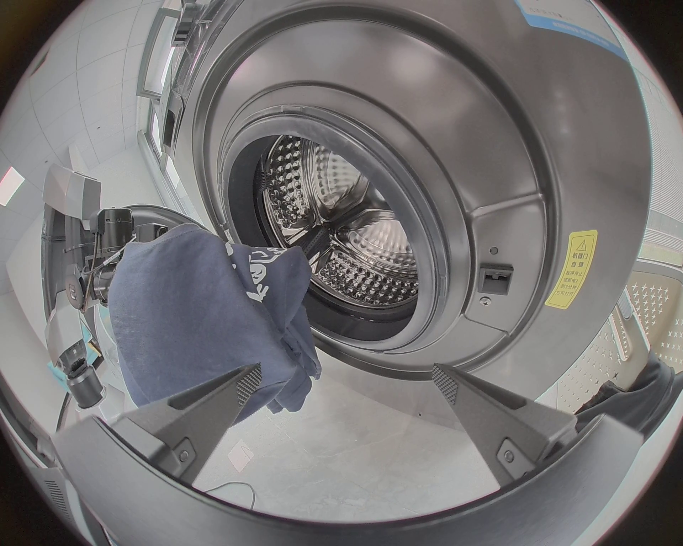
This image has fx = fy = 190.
From the drum seen at [342, 234] to the door latch seen at [495, 278] it is forty-eight centimetres.
Of the two, the drum seen at [342, 234] and the spot at pixel [475, 370], the one nearest the camera is the spot at pixel [475, 370].
From the lens, the door latch seen at [495, 278] is about ten centimetres away.
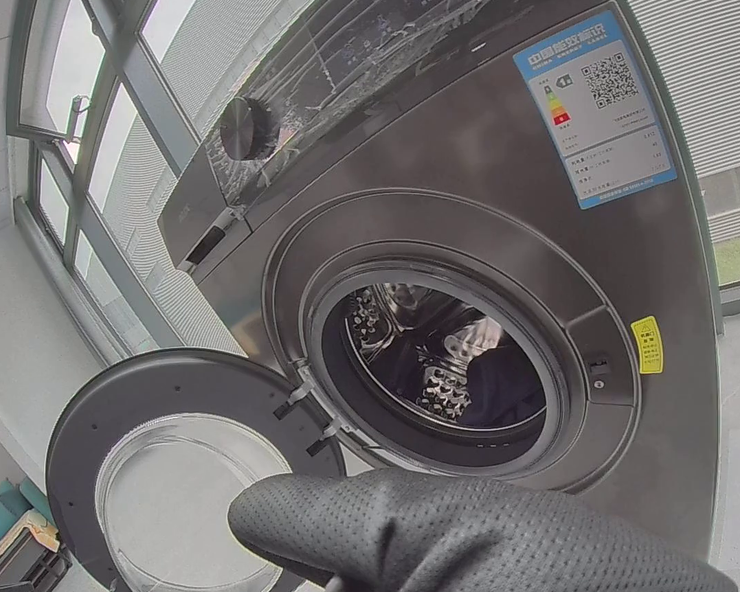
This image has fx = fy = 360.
From the spot at pixel [161, 174] to the spot at pixel [316, 420] it is one hundred sixty-nine centimetres.
Of the two, the spot at pixel [276, 19] and the spot at pixel [316, 420], the one nearest the camera is the spot at pixel [316, 420].
From the lens, the spot at pixel [582, 213] is about twenty-one centimetres away.
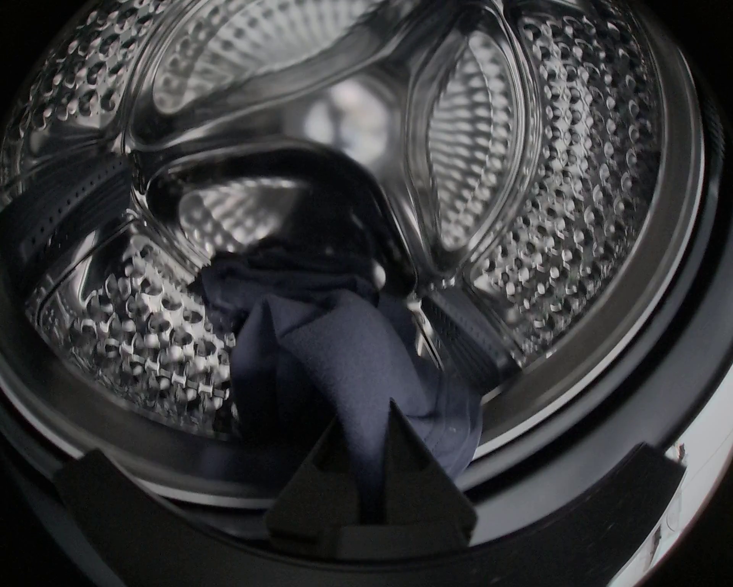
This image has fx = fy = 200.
From the spot at pixel [321, 235] to the spot at pixel [290, 145] it is eleven centimetres.
Of the two, the spot at pixel [477, 247] and the spot at pixel [255, 231], the one nearest the camera is the spot at pixel [255, 231].
From the lens, the spot at pixel [290, 145] is about fourteen centimetres away.
